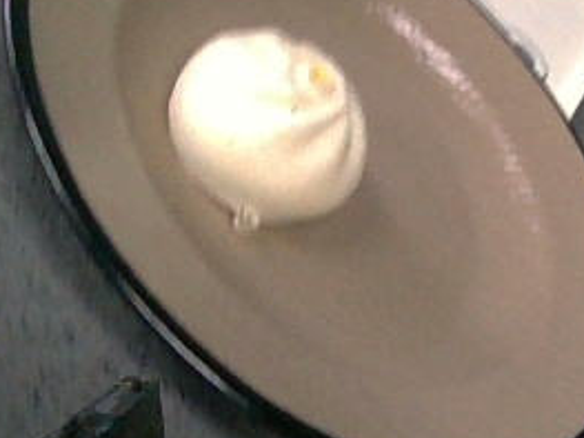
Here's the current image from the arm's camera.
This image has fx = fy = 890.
**How much farther from the camera is the spot at pixel 196,74 than the spot at pixel 76,194?**
Looks like 5.0 cm.

**Can you tell how far the spot at pixel 76,256 is from the camera?**
24.1 cm, roughly.

**Give me the depth of the spot at pixel 194,176.**
Somewhere near 24.0 cm.

**What is the distance between the camera and the spot at pixel 378,352?**
That's 24.5 cm.

**For this image, determine the depth of the spot at pixel 356,116.**
It's about 24.3 cm away.

**Checking: how far is the spot at pixel 289,296 from my camera right now?**
That's 23.9 cm.

